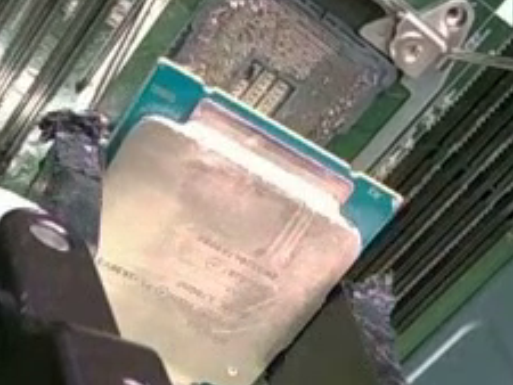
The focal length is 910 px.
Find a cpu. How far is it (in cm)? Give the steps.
Position in the image: (235, 265)
Endpoints: (103, 171), (318, 309)
Apparent size = √((318 − 103)² + (309 − 171)²) = 255 px
True size ≈ 4.2 cm
Distance from the camera = focal length × true size / apparent size = 910 × 4.2 / 255 = 15.0 cm
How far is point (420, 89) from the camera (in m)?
0.235
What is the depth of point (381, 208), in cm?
14.6
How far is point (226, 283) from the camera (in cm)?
14.8
